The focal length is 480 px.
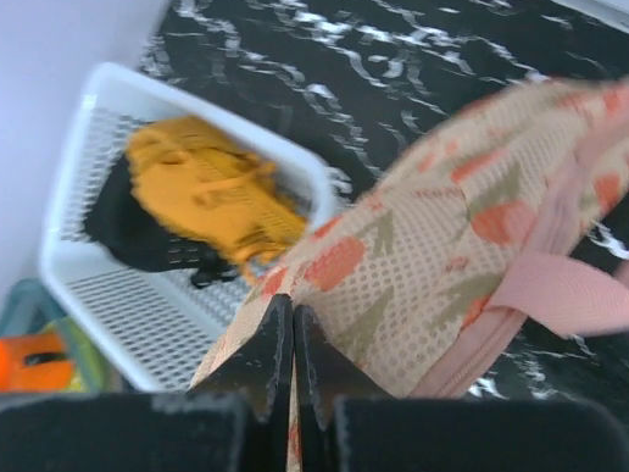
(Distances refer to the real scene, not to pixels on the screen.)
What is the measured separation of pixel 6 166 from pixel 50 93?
0.364 feet

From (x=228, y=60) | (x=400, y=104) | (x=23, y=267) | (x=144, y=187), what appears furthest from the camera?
(x=23, y=267)

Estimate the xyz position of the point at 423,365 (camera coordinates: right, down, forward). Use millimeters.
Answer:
(33, 39, 145)

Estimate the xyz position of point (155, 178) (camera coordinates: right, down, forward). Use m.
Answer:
(-0.155, -0.056, 0.462)

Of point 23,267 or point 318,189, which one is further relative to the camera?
point 23,267

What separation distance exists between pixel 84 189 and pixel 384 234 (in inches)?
19.28

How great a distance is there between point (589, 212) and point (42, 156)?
62.8 cm

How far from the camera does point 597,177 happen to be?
10.11 inches

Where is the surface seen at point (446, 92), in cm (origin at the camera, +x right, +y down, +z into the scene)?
(10.9, -11.9, 40.2)

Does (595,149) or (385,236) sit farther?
(595,149)

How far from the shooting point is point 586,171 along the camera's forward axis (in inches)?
9.99

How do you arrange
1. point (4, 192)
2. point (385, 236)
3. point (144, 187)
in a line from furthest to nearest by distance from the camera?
point (4, 192)
point (144, 187)
point (385, 236)

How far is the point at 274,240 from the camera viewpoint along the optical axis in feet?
1.435

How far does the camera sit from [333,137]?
46.1cm

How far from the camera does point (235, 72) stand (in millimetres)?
534

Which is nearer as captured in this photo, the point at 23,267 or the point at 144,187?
the point at 144,187

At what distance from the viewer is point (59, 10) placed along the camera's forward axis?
526mm

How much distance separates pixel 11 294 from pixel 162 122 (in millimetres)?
408

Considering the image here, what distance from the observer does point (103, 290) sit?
1.761 ft

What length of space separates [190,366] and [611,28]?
45.2cm

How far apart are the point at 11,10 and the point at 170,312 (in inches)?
14.26

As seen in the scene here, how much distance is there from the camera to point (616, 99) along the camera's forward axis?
27.9cm

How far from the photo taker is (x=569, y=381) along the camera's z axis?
13.46 inches
